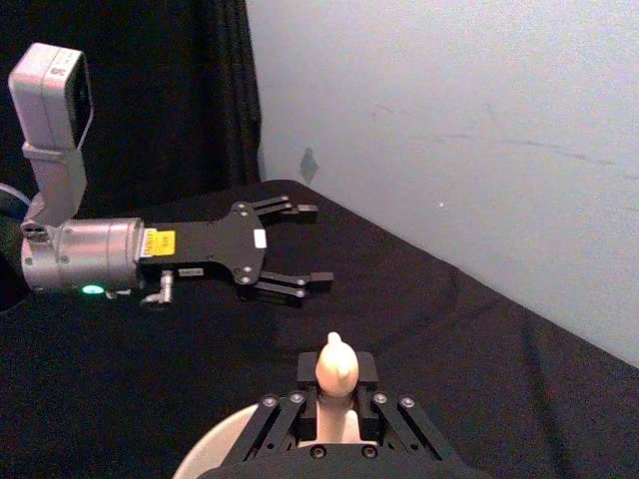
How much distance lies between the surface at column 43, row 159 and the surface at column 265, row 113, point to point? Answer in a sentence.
It comes to 69.9 cm.

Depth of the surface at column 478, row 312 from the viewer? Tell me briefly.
43.0 cm, roughly.

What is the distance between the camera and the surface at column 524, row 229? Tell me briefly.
Roughly 42.3 cm.

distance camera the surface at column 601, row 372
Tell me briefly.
Depth: 35.2 cm.

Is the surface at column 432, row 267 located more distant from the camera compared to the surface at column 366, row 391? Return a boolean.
True

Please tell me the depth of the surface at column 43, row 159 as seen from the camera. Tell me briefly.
Close to 21.3 cm.

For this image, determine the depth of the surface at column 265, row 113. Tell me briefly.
Depth: 87.0 cm.

